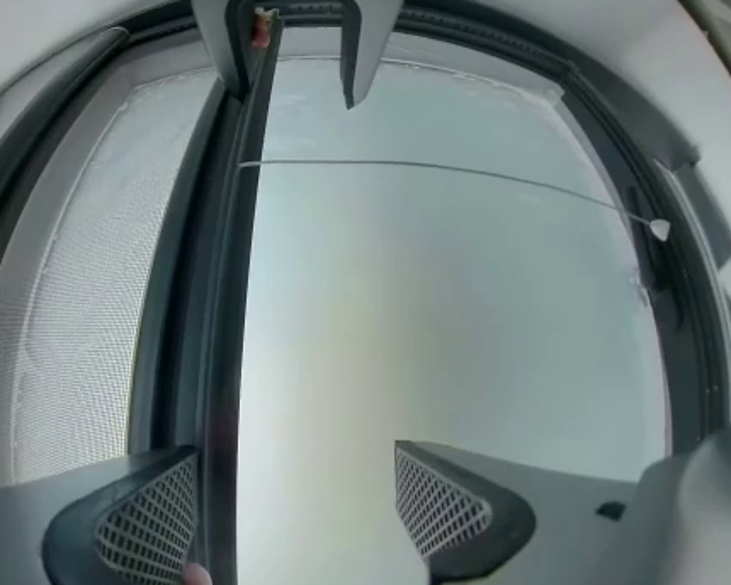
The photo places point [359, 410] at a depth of 16.1 centimeters.
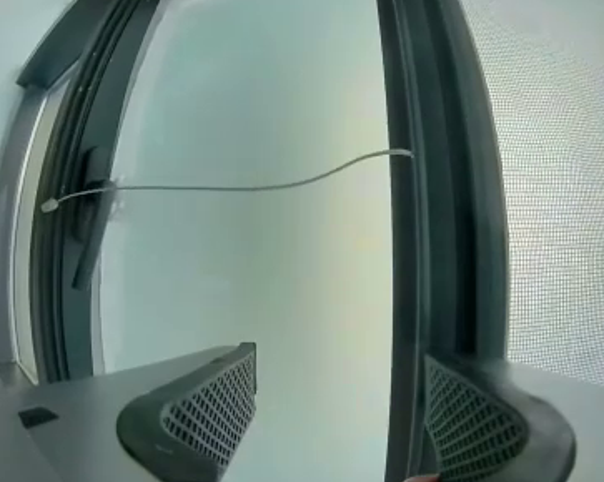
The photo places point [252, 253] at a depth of 20.7 centimeters.
